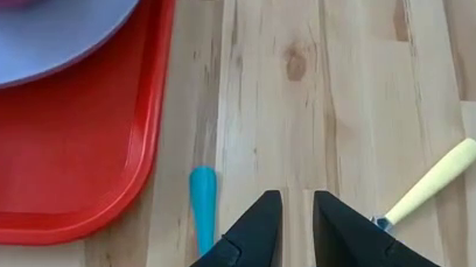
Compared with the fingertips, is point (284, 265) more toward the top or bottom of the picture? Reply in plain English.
Point (284, 265) is closer to the bottom edge than the fingertips.
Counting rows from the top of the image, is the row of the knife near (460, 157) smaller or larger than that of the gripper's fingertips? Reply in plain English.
The row number is smaller for the knife near (460, 157).
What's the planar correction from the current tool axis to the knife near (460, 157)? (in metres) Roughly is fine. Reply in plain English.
The sideways and vertical offset from the gripper's axis to the knife near (460, 157) is 0.15 m right and 0.06 m down.
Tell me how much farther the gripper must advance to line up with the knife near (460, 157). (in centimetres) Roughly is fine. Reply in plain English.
Along the gripper's pointing direction, the knife near (460, 157) lies ahead of the fingertips by 19 cm.
